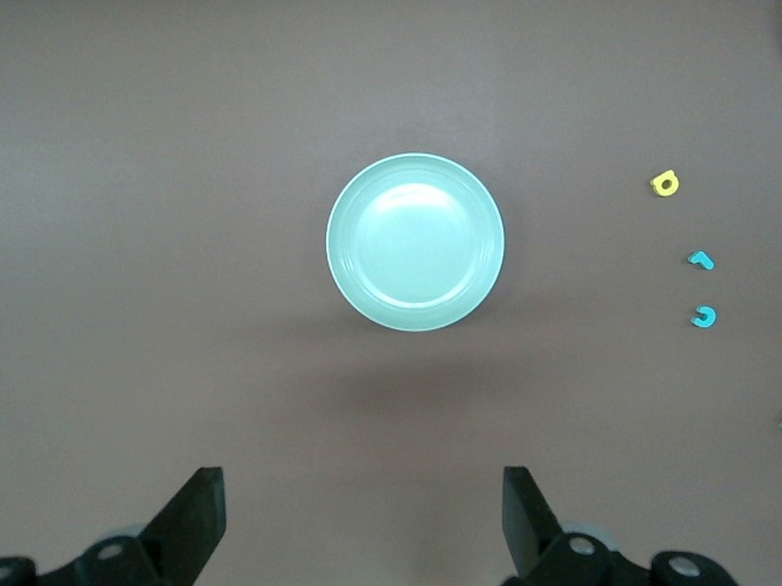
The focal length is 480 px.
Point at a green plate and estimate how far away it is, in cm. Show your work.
Location: (413, 235)
Opposite edges: (326, 242), (502, 242)
Apparent span = 502 - 326 = 176 px
Physical span ≈ 19.6 cm
Depth = focal length * physical span / apparent span = 480 * 19.6 / 176 = 53.5 cm
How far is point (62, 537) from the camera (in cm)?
64.2
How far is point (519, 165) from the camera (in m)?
0.53
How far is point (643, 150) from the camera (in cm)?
52.3
